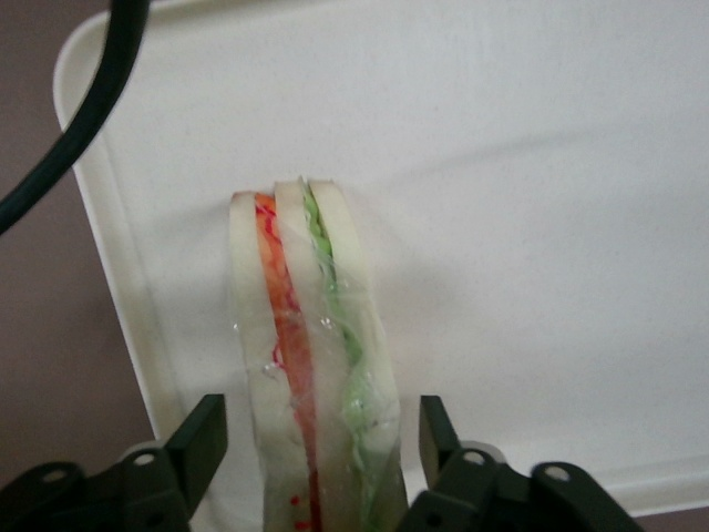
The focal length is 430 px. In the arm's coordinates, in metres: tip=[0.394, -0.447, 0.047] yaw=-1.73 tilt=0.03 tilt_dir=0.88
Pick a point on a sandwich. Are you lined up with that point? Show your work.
Sandwich: at (316, 367)
Going straight down, the gripper lands at: (325, 409)
Gap right in the image ~ -0.002 m
Gap up in the image ~ 0.023 m
Image right, in the arm's axes = (cos(yaw), sin(yaw)) = (cos(-1.73), sin(-1.73)) = (-0.159, -0.987)
Image up, in the arm's axes = (-sin(yaw), cos(yaw)) = (0.987, -0.159)
Move = gap right * image right + gap up * image up = -0.002 * (-0.159, -0.987) + 0.023 * (0.987, -0.159) = (0.023, -0.002) m
Goal = tip + move = (0.394, -0.447) + (0.023, -0.002) = (0.417, -0.449) m
Distance to move = sqrt(0.023**2 + (-0.002)**2) = 0.023 m
Lined up (within 0.02 m)? 0.023 >= 0.02, so no
